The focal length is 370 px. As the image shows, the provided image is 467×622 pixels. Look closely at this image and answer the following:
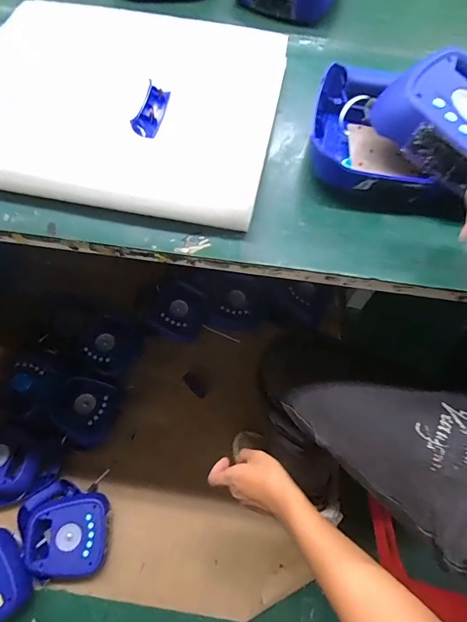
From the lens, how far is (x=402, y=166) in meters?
0.40

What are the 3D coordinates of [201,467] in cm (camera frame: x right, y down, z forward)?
(-8.2, 40.2, 95.0)

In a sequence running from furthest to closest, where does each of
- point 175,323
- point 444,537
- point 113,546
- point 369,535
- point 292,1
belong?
point 175,323 → point 113,546 → point 369,535 → point 292,1 → point 444,537

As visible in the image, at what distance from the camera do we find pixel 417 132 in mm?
353

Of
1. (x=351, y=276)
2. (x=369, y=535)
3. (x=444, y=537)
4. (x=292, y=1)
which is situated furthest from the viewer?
(x=369, y=535)

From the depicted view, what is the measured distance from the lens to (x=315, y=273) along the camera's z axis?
369mm

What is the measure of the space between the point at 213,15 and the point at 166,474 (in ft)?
3.20

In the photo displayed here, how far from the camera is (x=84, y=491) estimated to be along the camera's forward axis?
0.90 metres

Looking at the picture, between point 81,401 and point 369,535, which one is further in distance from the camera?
point 81,401

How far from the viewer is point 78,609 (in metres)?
0.83

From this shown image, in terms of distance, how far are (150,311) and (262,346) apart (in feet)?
1.14

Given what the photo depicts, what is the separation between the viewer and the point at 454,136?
352 mm

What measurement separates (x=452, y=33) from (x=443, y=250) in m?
0.56

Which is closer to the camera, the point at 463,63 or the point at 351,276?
the point at 351,276

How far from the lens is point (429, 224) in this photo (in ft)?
1.28

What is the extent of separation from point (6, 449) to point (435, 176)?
1055 millimetres

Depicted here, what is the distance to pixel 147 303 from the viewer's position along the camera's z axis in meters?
1.07

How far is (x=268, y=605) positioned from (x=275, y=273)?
830 mm

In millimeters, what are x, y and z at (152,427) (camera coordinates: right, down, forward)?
(-216, 313, 988)

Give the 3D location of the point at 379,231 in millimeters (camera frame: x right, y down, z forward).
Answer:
(153, -83, 388)

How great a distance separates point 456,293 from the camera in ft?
1.19

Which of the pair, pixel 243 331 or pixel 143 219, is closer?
pixel 143 219

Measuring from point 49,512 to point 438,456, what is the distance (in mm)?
825
